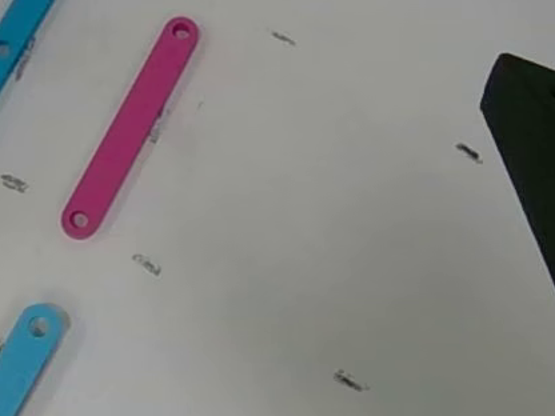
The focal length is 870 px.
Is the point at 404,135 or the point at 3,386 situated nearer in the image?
the point at 3,386

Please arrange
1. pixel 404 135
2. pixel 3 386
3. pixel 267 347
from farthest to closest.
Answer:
pixel 404 135
pixel 267 347
pixel 3 386

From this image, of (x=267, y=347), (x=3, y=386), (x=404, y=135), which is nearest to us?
(x=3, y=386)

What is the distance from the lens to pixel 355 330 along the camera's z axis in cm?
41.9

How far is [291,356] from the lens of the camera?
411 millimetres

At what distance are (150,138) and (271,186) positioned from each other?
2.52 inches

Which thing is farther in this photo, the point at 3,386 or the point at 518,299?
the point at 518,299

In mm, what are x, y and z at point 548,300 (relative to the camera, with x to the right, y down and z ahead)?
(119, 40, 436)

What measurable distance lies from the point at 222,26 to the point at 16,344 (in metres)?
0.194

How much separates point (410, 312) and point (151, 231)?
0.406 feet

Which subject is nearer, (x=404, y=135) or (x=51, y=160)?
(x=51, y=160)

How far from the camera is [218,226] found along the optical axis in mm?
424

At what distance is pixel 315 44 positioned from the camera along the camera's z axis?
1.504 ft

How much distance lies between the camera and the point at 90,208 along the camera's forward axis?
0.411 meters

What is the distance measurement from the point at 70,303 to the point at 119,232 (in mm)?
41

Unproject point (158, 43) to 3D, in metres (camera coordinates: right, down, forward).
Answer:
(-0.061, -0.084, 0.440)

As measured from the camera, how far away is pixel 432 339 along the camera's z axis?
1.388 ft

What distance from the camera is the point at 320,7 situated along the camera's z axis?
466 mm

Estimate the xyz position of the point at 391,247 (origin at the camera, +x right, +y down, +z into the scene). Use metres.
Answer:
(0.050, 0.017, 0.433)

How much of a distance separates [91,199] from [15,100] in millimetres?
69

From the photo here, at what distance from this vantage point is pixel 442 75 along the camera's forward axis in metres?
0.463

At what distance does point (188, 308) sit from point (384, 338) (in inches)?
3.50

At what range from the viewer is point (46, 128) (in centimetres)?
42.6
